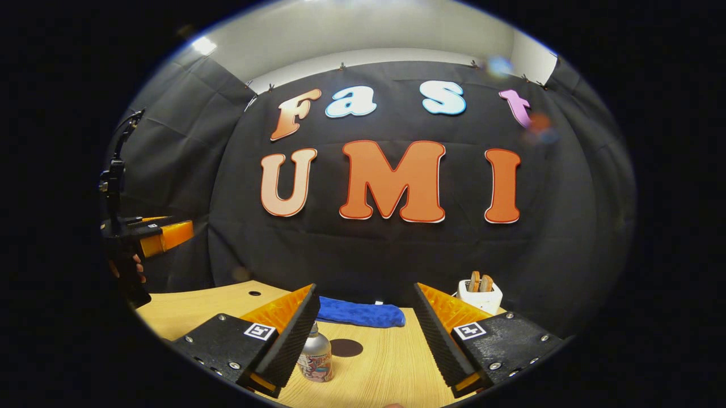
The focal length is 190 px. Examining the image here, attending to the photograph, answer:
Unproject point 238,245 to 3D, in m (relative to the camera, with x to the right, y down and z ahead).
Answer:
(-0.665, 0.216, 0.776)

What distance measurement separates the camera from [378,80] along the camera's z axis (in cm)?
75.3

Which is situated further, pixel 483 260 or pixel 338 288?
pixel 338 288

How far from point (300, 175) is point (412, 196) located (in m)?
0.451

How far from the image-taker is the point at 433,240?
0.555 meters

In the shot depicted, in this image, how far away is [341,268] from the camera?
2.095ft

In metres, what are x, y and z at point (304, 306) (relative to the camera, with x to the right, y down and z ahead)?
(-0.042, 0.077, 0.105)

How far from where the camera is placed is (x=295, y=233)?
69.1cm

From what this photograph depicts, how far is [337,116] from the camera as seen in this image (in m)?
0.741

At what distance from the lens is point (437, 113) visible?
61.0 centimetres

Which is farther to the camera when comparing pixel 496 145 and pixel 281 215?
pixel 281 215

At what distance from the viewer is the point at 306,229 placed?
67.7 centimetres

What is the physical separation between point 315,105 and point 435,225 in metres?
0.885

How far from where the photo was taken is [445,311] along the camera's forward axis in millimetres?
91

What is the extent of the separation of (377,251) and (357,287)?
0.610 feet

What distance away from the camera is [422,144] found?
0.592 m

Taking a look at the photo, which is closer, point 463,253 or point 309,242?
point 463,253

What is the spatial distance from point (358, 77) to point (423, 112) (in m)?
0.532

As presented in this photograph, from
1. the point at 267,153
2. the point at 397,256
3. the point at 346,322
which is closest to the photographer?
the point at 346,322

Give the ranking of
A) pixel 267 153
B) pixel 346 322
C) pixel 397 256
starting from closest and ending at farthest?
pixel 346 322 < pixel 397 256 < pixel 267 153

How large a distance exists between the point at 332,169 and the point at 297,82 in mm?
991

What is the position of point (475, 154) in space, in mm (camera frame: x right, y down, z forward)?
(393, -218, 535)

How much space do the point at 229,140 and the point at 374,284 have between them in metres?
1.419
